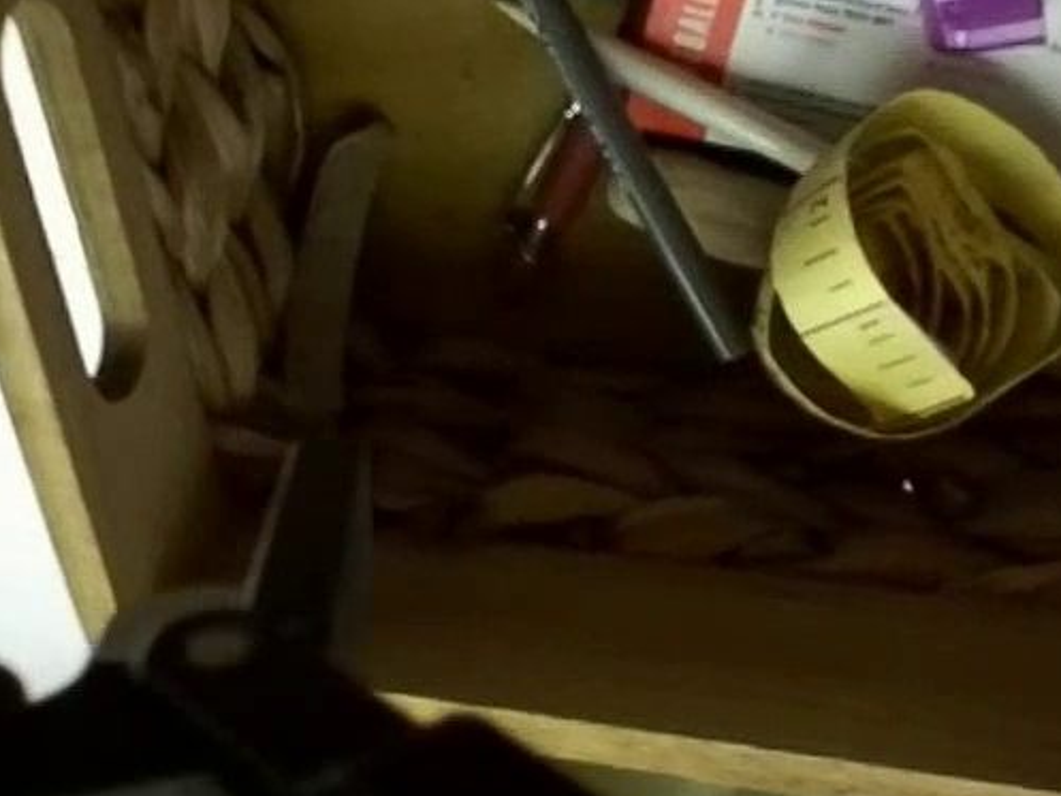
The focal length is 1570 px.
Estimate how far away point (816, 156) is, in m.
0.311
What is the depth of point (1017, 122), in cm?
31.2
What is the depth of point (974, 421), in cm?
33.3
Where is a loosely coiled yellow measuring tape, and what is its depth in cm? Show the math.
Location: (936, 280)
Edges: (789, 391), (1049, 160)
Span in the image = √((1049 - 789)² + (391 - 160)²) = 348 px
Actual span ≈ 6.8 cm
Depth = focal length × actual span / span in the image = 1570 × 6.8 / 348 = 30.7 cm
